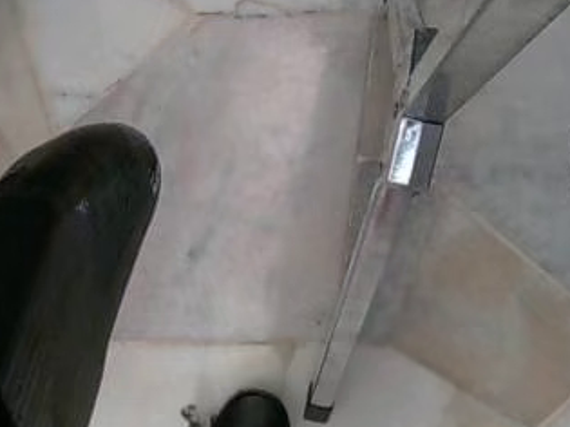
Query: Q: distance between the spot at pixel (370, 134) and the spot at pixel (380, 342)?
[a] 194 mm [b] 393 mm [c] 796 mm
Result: [a]
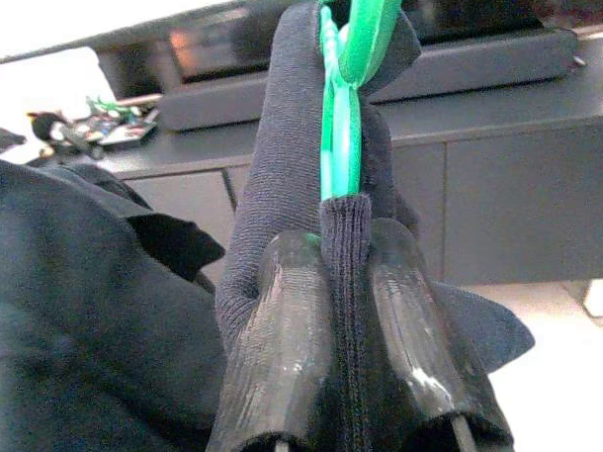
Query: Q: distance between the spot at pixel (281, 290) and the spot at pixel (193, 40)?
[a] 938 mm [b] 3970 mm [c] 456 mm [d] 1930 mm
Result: [a]
